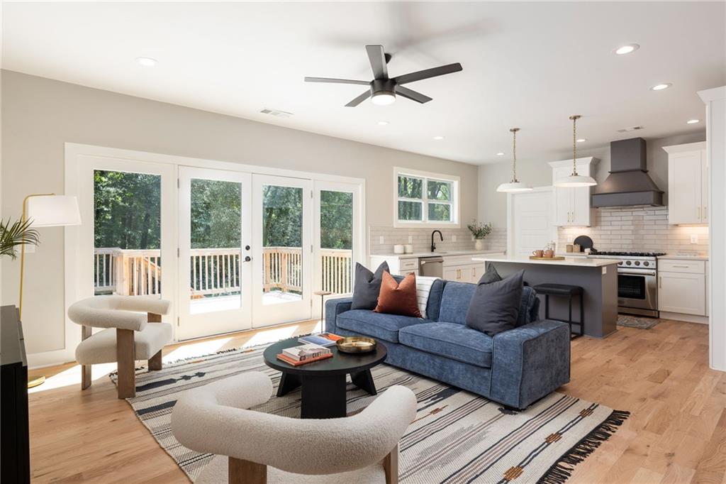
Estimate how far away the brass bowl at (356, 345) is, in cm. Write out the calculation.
Edge pixels: (336, 345), (375, 345)
True size ≈ 26.7 cm
Apparent size = 375 - 336 = 39 px
Focal length ≈ 400 px
Distance from the camera = focal length * true size / apparent size = 400 * 26.7 / 39 = 273.8 cm
